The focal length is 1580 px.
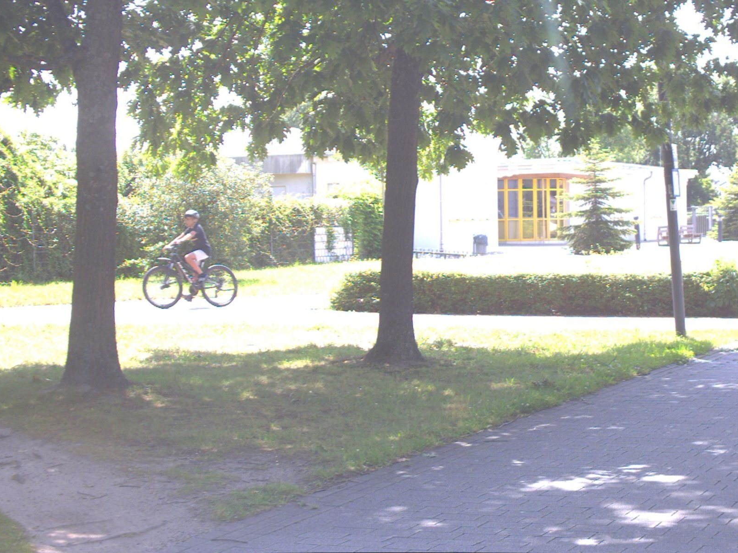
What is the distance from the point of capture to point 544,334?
19.5 meters

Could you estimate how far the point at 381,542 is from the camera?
7953mm

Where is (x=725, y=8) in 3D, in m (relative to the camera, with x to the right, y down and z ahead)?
(3.43, -2.56, 15.12)

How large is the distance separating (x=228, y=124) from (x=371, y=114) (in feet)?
8.40

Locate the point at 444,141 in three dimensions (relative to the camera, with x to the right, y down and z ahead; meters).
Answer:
(0.81, -1.43, 16.80)

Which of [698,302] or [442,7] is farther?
[698,302]

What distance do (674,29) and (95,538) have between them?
322 inches

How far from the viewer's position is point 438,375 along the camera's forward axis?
1482 centimetres

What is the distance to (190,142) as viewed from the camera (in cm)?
1775

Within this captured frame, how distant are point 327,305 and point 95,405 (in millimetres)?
12545

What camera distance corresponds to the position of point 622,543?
25.1 feet

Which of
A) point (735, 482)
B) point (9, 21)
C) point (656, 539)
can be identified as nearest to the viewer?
point (656, 539)

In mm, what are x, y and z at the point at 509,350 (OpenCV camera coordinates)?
(1595, 829, 17884)

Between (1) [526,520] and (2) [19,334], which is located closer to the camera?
(1) [526,520]

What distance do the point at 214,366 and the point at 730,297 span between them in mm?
10042

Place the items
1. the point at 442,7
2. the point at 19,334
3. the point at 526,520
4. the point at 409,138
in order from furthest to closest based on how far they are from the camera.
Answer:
the point at 19,334
the point at 409,138
the point at 442,7
the point at 526,520

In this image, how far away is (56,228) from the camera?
3261 centimetres

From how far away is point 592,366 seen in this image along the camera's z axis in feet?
51.8

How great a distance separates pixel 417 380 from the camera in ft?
47.8

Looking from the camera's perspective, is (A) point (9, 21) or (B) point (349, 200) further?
(B) point (349, 200)

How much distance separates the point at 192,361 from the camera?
16.3 meters

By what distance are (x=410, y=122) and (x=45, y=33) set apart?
13.1 ft

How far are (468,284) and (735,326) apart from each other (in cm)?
451
